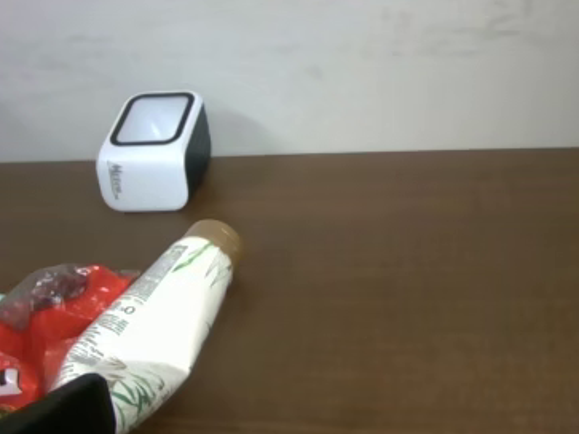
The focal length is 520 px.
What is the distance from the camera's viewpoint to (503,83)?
1.829ft

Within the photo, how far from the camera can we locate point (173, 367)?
1.015ft

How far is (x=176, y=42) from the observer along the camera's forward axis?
0.60m

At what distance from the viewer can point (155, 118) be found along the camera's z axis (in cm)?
56.2

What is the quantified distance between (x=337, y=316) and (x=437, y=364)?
3.25 inches

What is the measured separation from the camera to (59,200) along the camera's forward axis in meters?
0.60

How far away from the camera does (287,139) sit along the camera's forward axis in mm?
640

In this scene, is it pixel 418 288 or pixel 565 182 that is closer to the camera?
pixel 418 288

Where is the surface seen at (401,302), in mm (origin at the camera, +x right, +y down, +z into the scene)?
(83, 63, 376)

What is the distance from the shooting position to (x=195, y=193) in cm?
57.5

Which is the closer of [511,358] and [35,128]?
[511,358]

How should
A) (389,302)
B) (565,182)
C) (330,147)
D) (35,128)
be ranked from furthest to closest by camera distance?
(35,128) > (330,147) > (565,182) > (389,302)

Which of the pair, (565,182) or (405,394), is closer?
(405,394)

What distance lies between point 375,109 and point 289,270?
260mm

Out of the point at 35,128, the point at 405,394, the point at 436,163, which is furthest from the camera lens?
the point at 35,128

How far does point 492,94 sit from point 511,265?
25.4cm

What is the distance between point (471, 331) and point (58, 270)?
28.3cm

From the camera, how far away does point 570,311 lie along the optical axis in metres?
0.34

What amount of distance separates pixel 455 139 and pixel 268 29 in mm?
250

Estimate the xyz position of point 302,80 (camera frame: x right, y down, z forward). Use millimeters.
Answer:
(16, -157, 599)

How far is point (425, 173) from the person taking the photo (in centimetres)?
56.0

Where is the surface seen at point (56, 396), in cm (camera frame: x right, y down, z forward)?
(-3.6, 2.8, 8.7)

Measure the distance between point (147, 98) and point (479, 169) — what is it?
37.3 centimetres
